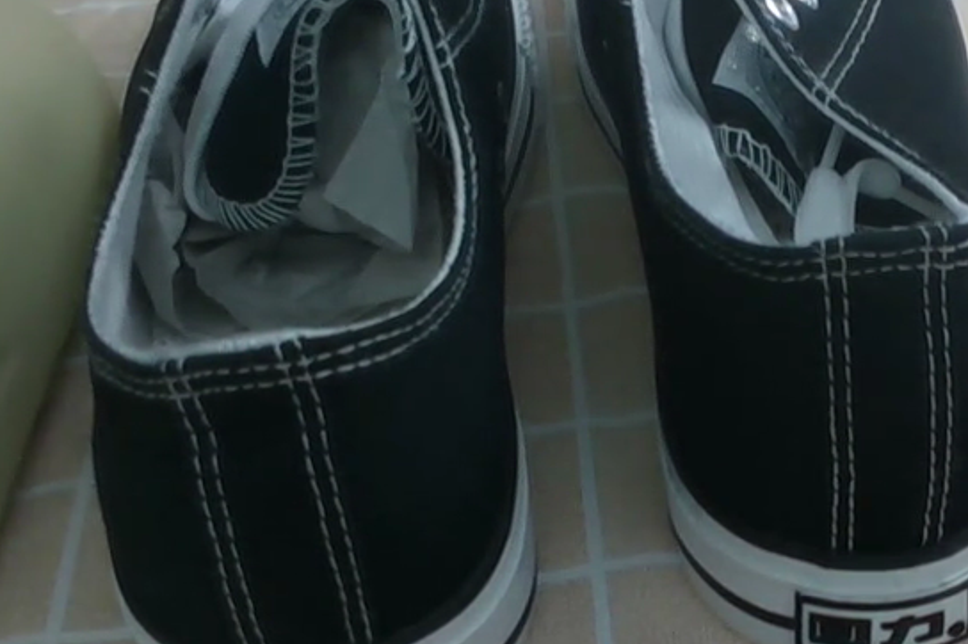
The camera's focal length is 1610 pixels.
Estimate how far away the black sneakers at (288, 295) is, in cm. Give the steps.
Actual span: about 6.2 cm
Endpoints: (87, 296), (504, 294)
Apparent span = sqrt((504 - 87)^2 + (296 - 294)^2) = 417 px
Depth = focal length * actual span / apparent span = 1610 * 6.2 / 417 = 23.9 cm
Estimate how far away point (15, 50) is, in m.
0.299
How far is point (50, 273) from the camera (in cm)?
29.8
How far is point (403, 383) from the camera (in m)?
0.233
